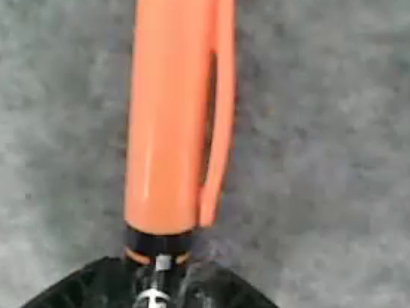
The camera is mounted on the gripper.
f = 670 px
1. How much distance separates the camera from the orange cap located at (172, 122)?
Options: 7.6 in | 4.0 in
4.0 in
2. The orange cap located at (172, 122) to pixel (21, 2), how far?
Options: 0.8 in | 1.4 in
1.4 in
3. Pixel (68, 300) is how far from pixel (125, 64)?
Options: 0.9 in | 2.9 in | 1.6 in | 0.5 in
1.6 in
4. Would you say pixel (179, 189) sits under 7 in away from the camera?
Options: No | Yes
Yes
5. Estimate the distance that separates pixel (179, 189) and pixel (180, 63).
0.8 in
